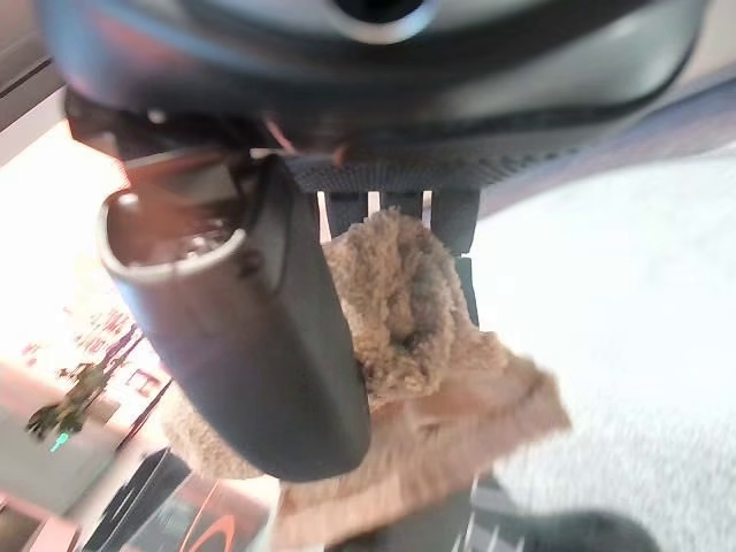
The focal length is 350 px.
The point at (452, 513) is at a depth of 155 millimeters.
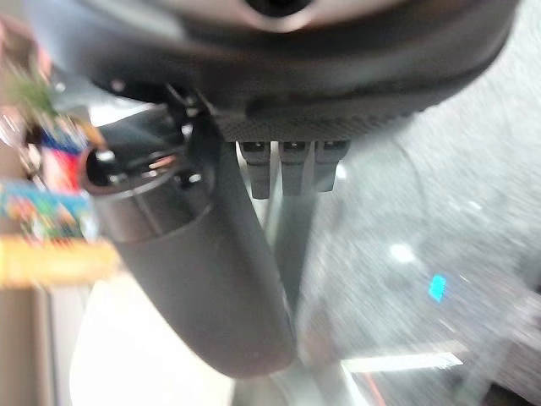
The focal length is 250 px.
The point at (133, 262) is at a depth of 67 millimeters.
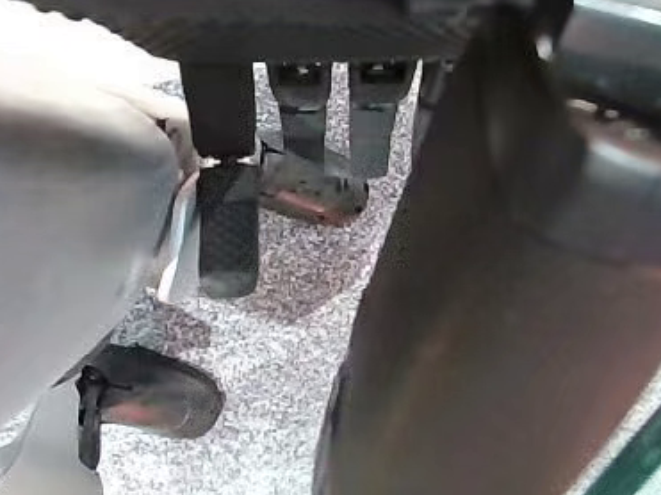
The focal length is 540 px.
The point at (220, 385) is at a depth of 552 millimeters.
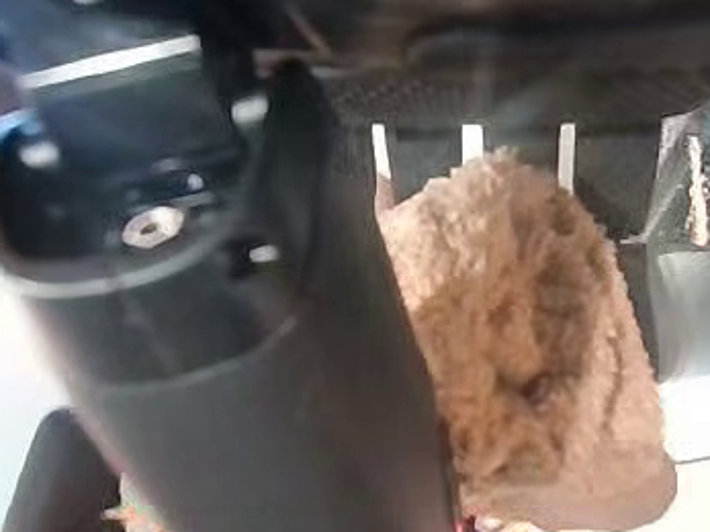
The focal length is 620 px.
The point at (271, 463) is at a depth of 70 millimeters.
